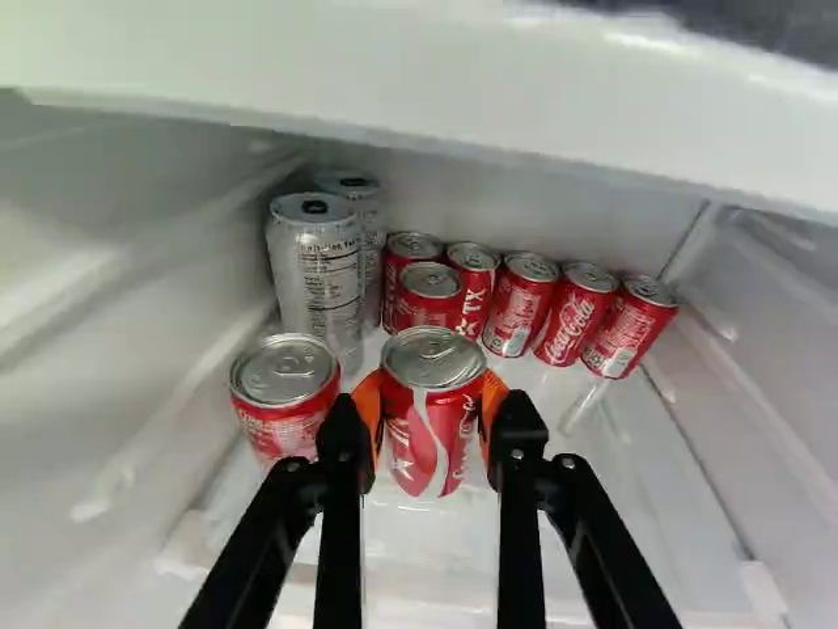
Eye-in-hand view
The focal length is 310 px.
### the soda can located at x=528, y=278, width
5.4 cm.

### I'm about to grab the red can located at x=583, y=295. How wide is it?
4.7 cm.

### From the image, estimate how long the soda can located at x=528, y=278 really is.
11.1 cm.

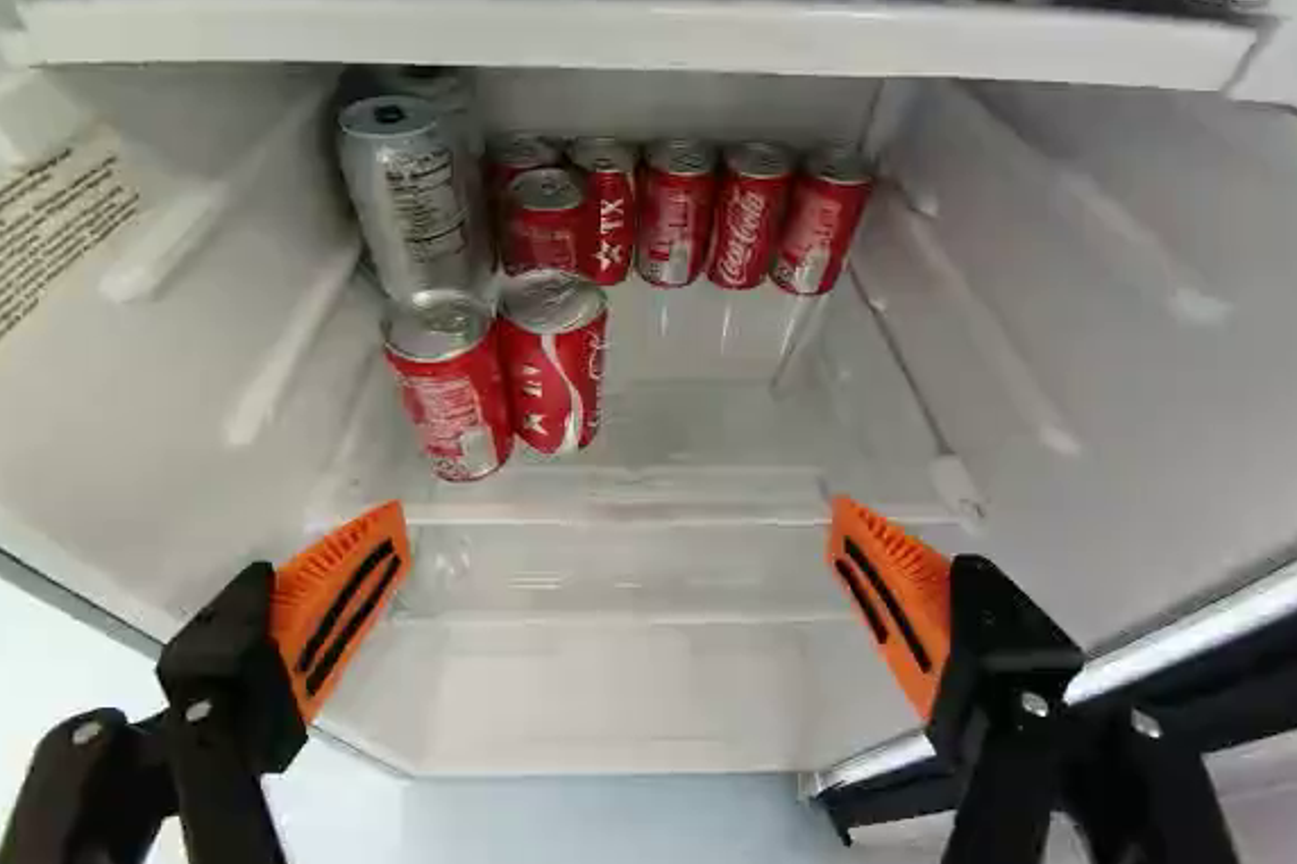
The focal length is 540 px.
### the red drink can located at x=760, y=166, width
4.8 cm.

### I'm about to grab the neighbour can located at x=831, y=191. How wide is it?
4.9 cm.

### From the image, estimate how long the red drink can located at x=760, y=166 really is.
11.0 cm.

